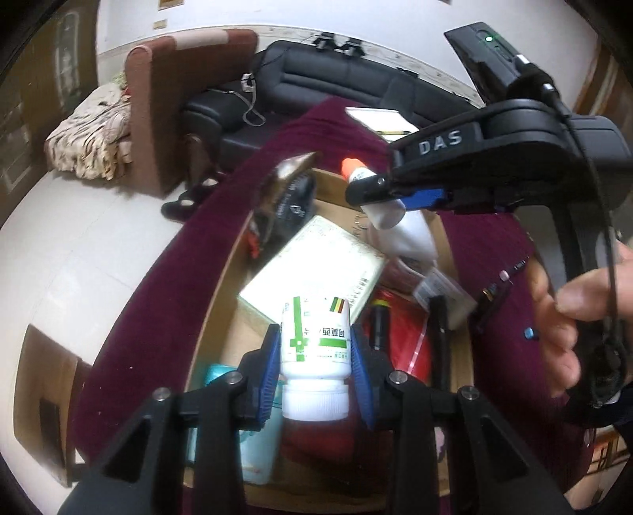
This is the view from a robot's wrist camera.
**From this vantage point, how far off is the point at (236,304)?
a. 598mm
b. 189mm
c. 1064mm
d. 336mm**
b.

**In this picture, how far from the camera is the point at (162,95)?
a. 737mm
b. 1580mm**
a.

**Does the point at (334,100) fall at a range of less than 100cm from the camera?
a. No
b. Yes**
b.

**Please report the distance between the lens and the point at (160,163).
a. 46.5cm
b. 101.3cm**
b.

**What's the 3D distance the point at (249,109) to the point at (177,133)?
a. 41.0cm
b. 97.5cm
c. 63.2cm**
a.

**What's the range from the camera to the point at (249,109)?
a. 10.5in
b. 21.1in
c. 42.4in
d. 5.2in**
c.

